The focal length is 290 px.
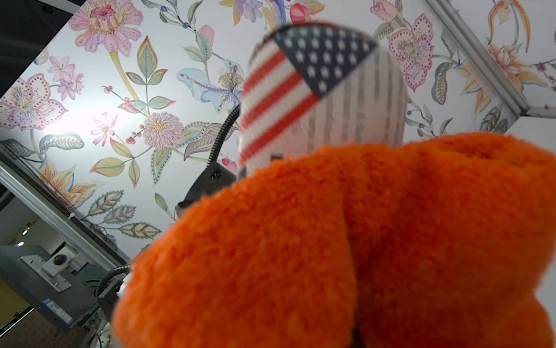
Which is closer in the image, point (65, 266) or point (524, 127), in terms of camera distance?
point (524, 127)

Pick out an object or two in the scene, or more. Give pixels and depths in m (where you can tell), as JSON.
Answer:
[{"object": "cloth", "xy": [350, 267]}, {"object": "case", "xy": [320, 92], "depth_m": 0.083}]

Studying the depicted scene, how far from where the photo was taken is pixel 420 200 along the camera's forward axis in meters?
0.071

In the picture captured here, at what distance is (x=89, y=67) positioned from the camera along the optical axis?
28.54 inches

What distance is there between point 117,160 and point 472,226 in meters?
0.849

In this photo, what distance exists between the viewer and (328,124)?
0.085 metres

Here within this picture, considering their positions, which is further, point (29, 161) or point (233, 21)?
point (29, 161)

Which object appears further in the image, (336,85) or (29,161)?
(29,161)

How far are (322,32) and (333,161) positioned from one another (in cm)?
4.1

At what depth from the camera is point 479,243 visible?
0.214 feet

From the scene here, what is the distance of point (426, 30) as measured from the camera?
0.677 metres

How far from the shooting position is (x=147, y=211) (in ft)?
2.670

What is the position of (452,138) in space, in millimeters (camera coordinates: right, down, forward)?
(50, -10, 76)

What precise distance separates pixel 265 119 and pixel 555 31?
0.699 meters

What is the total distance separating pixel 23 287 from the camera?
0.655 metres

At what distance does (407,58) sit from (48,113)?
0.919 metres

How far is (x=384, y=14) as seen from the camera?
26.49 inches

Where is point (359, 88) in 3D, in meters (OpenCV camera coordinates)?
(0.025, -0.025, 0.083)
